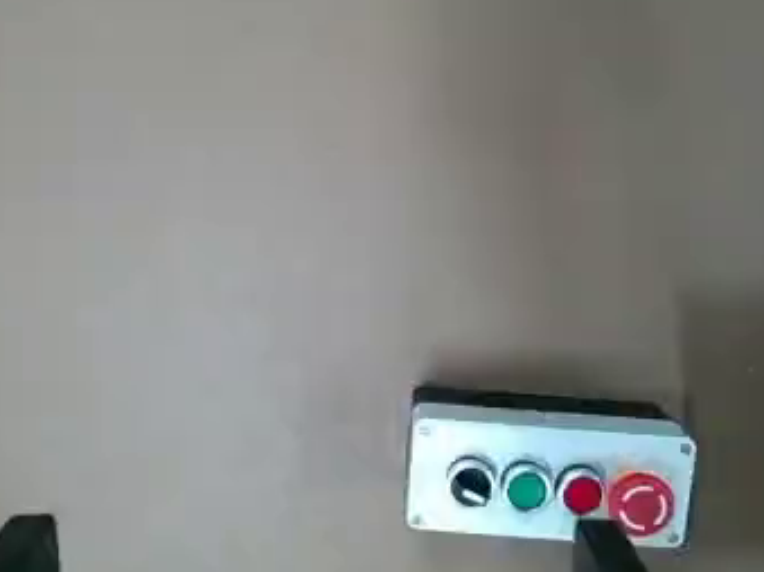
To grasp the control box at (553, 478), the jaws have to slide right.
For the fingertips to be even with the control box at (553, 478), the arm must advance 14 inches.
